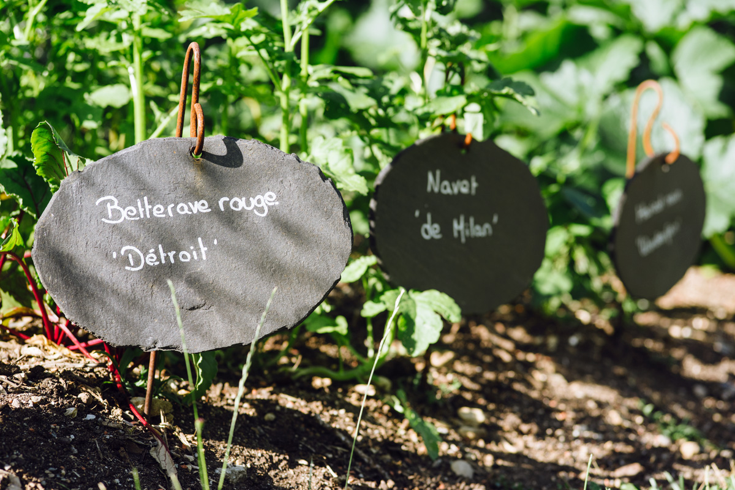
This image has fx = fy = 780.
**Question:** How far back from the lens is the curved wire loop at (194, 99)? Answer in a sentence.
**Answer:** From the viewpoint of this photo, the curved wire loop at (194, 99) is 371 mm away.

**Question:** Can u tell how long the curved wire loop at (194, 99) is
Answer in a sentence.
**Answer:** Measured end to end, the curved wire loop at (194, 99) is approximately 52 mm.

